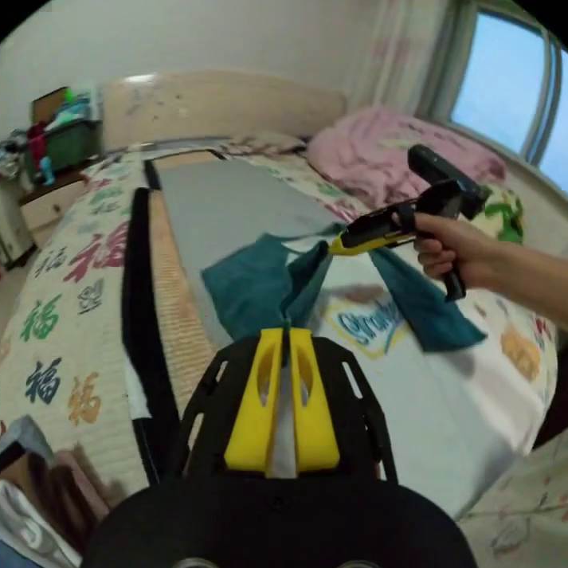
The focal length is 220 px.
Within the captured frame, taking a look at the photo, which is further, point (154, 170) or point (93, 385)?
point (154, 170)

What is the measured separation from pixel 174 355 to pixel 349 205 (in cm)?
96.2

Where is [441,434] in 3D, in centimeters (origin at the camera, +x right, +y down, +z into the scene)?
(28.7, 25.4, 27.7)

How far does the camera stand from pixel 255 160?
1.52m

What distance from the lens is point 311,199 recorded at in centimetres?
99.0

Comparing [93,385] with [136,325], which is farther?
[136,325]

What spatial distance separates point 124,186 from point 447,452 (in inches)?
63.87

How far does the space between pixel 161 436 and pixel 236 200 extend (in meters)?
0.84

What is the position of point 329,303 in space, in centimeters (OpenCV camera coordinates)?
(9.9, 4.2, 48.1)

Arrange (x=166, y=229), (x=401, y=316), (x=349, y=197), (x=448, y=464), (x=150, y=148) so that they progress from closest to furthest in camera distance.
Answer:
(x=448, y=464), (x=401, y=316), (x=166, y=229), (x=349, y=197), (x=150, y=148)

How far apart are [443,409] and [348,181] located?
121.8 cm

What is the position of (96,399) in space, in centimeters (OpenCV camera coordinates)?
(-31.1, 17.2, 25.4)

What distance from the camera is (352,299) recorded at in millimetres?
504

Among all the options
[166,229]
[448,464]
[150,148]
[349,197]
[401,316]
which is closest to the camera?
[448,464]

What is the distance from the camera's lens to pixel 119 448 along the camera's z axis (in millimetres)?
212

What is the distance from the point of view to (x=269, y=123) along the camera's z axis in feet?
7.33

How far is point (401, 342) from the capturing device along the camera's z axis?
0.43 metres

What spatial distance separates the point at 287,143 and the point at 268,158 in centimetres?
34.9

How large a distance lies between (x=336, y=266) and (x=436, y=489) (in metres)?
0.54

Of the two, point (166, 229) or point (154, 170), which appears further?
point (154, 170)

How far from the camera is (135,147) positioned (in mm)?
1654

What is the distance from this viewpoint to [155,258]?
0.54m

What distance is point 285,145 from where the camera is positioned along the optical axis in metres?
1.78
